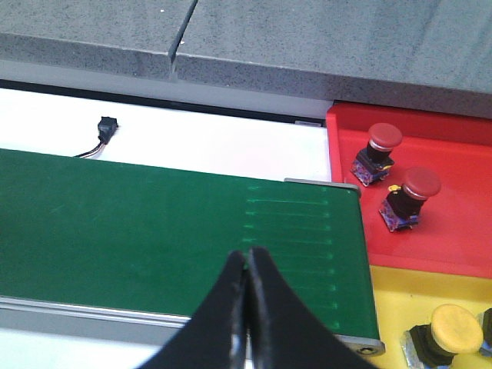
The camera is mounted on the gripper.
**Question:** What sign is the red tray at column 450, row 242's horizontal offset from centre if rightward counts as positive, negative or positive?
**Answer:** positive

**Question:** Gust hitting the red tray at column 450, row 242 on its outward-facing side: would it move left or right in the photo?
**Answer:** left

